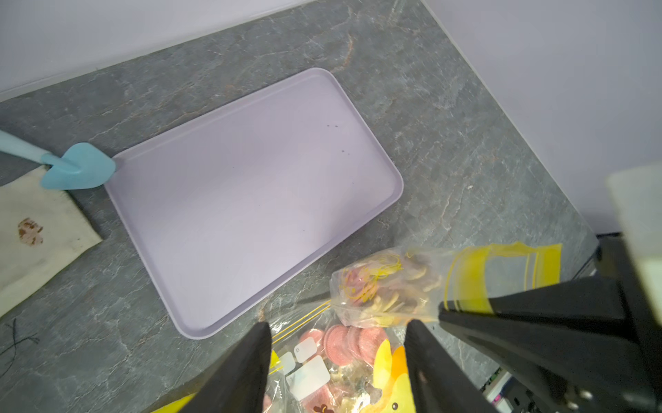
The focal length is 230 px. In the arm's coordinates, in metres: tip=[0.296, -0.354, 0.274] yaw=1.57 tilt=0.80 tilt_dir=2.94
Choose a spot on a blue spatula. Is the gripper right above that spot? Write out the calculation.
Blue spatula: pixel (77, 166)
Spot straight below the gripper: (299, 297)
Gap right in the picture ~ -0.307 m
Gap up in the picture ~ 0.162 m
Picture right, in the arm's axes = (cos(yaw), sin(yaw)) = (cos(1.57), sin(1.57)) = (0.001, 1.000)
Picture up, in the arm's axes = (-sin(yaw), cos(yaw)) = (-1.000, 0.001)
Move = gap right * picture right + gap up * picture up = -0.307 * (0.001, 1.000) + 0.162 * (-1.000, 0.001) = (-0.162, -0.307) m
New position = tip + move = (0.296, -0.354) + (-0.162, -0.307) = (0.134, -0.661) m
Distance to move = sqrt((-0.162)**2 + (-0.307)**2) = 0.347 m
Lined up (within 0.02 m)? 0.347 >= 0.02, so no
